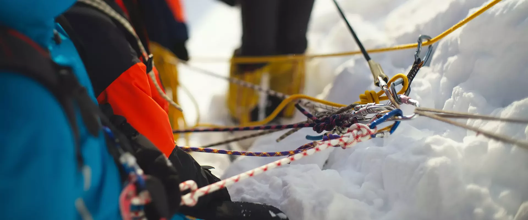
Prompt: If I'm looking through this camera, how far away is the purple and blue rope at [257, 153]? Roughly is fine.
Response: around 97 centimetres

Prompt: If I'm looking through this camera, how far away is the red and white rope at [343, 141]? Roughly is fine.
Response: around 81 centimetres

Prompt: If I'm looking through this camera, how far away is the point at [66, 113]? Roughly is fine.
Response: around 58 centimetres

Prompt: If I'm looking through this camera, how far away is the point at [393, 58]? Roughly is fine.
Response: around 145 centimetres

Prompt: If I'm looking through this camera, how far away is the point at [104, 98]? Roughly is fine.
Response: around 87 centimetres

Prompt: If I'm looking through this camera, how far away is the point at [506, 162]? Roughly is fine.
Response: around 83 centimetres

